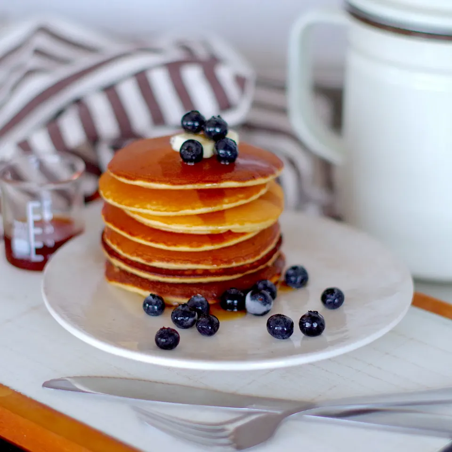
The pancake at pixel 189,274 has a depth from the camera of 0.629m.
The distance of the knife blade at pixel 166,393 from the pat of butter at pixel 201,140 is about 0.163m.
The camera depth at the blueberry at pixel 280,326 is 0.594m.
The pat of butter sits 0.644m from the camera.
Seen from the camera, the white ceramic plate lies at a depth of 0.609m.
